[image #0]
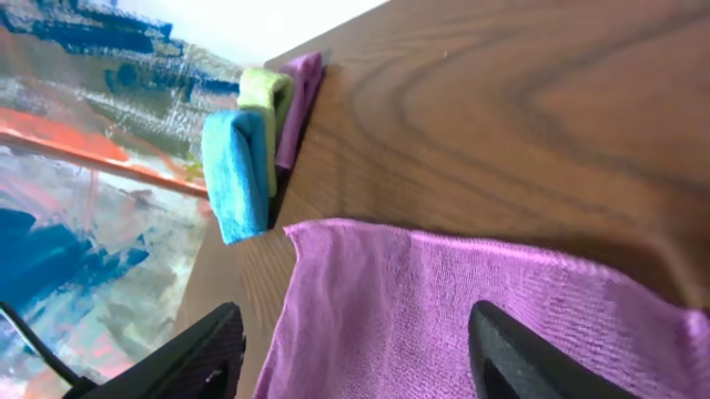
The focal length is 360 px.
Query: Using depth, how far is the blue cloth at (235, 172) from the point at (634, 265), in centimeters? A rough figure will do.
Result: Roughly 38 cm
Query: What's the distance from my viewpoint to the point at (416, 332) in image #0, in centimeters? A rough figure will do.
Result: Roughly 19 cm
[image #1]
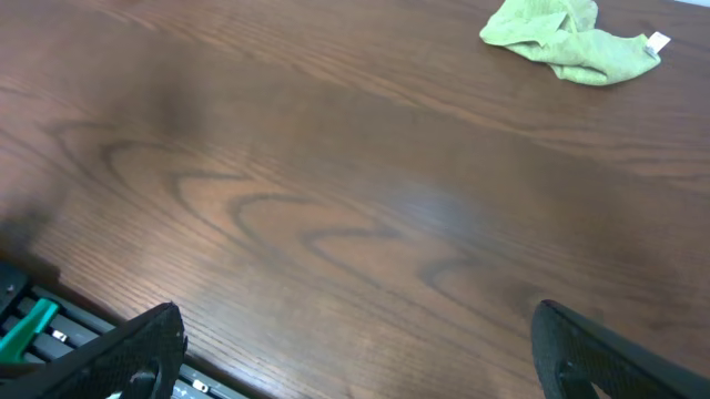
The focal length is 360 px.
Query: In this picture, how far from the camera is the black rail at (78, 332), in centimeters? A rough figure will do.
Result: Roughly 36 cm
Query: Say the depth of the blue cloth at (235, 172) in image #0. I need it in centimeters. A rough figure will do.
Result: Roughly 42 cm
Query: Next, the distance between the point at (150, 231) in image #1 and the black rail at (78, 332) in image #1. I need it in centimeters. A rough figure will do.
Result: Roughly 12 cm
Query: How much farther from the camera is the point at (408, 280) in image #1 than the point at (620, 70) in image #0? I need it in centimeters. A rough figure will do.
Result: 25 cm
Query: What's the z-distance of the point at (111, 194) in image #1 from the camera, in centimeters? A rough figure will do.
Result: Roughly 45 cm
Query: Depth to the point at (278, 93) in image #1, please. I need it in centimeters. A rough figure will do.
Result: Roughly 51 cm
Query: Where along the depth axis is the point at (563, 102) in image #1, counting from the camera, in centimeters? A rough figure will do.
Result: Roughly 48 cm
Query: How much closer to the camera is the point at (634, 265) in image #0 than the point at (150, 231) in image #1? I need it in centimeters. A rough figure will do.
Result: 31 cm
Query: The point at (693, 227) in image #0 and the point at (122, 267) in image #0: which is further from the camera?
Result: The point at (122, 267) in image #0
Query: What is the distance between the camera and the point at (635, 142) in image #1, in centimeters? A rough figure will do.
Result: Roughly 44 cm
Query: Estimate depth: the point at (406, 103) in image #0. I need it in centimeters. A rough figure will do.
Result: Roughly 26 cm
